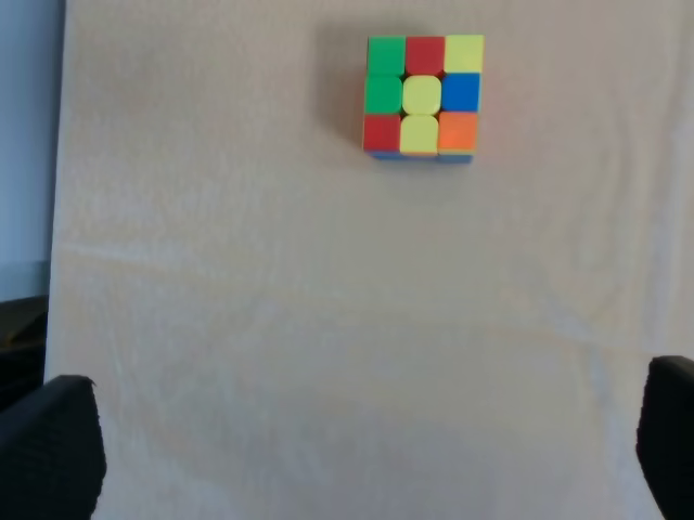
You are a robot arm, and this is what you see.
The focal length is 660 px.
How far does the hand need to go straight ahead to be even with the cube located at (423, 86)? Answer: I'd say 228 mm.
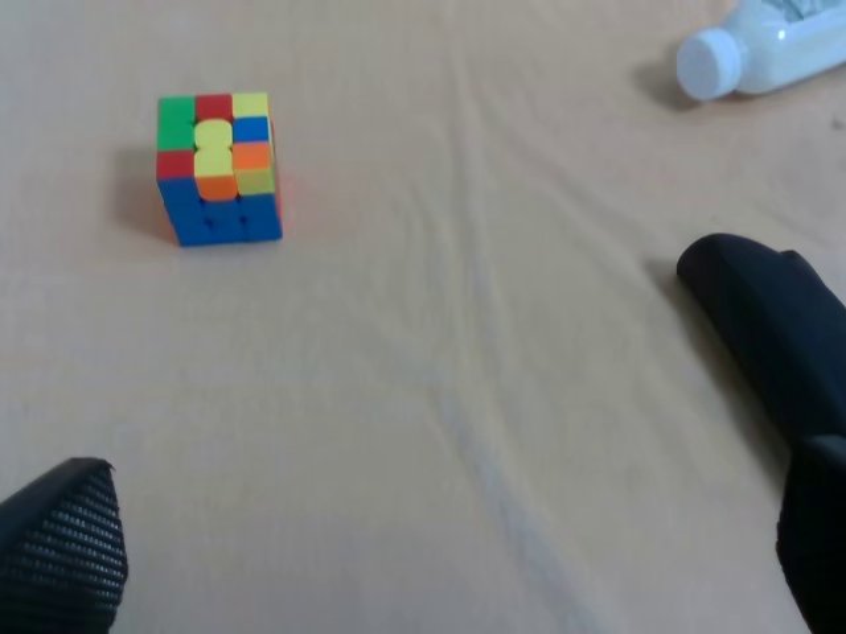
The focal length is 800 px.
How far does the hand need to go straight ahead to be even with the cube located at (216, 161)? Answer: I'd say 305 mm.
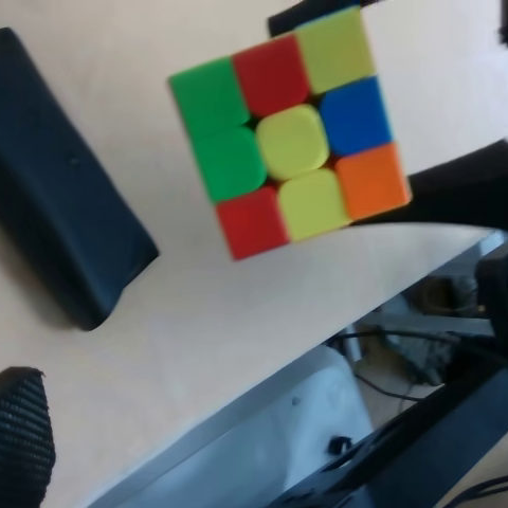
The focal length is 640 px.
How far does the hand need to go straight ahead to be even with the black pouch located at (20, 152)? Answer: I'd say 257 mm.
